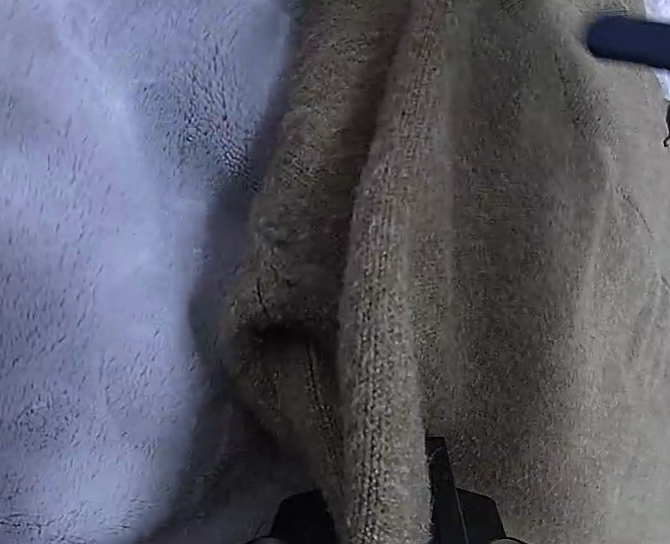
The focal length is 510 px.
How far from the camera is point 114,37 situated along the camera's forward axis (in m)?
0.082

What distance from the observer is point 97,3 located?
0.078 m

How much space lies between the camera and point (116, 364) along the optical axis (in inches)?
3.39

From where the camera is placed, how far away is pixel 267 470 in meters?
0.102

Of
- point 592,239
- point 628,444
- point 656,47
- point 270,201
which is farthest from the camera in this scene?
point 628,444

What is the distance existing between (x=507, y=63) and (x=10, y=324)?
14.3 cm

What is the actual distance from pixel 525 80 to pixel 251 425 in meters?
0.128

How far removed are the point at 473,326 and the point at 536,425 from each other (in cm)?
4.5

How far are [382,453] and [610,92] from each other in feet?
0.672

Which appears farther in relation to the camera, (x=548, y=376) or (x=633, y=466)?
(x=633, y=466)

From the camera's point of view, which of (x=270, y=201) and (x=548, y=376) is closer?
(x=270, y=201)

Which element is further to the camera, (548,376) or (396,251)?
(548,376)

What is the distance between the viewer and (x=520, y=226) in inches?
5.57

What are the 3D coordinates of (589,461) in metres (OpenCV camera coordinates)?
(0.098, 0.072, 0.170)

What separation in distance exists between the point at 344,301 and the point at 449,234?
0.141ft

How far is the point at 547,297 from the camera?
147mm

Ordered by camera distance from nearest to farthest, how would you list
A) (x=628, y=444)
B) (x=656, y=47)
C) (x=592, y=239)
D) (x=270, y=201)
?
1. (x=270, y=201)
2. (x=656, y=47)
3. (x=592, y=239)
4. (x=628, y=444)

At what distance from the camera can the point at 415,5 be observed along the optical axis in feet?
0.377

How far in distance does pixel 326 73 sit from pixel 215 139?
0.091ft

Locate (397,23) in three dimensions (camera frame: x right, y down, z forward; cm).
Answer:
(1.4, -6.1, 11.5)

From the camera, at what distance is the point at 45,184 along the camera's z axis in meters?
0.077

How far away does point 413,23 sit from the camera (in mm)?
112

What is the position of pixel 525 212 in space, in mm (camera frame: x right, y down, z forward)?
(55, -18, 143)
